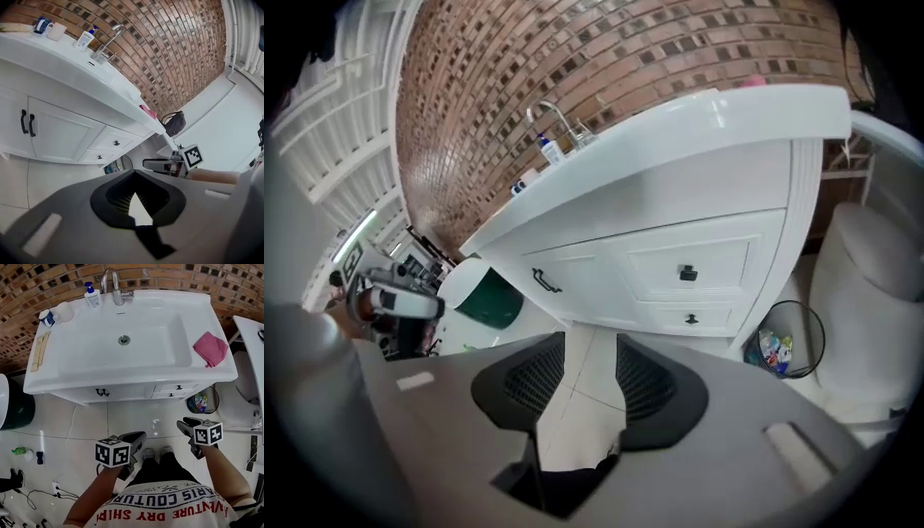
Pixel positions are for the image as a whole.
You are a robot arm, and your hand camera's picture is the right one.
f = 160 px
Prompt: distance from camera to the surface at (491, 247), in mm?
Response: roughly 514 millimetres

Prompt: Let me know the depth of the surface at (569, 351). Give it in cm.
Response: roughly 88.8 centimetres

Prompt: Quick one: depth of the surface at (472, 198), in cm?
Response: roughly 116.4 centimetres

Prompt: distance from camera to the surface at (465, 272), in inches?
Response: roughly 55.7 inches

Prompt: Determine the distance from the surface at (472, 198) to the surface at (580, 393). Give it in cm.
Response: roughly 172.1 centimetres

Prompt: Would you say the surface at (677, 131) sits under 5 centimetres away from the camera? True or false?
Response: false

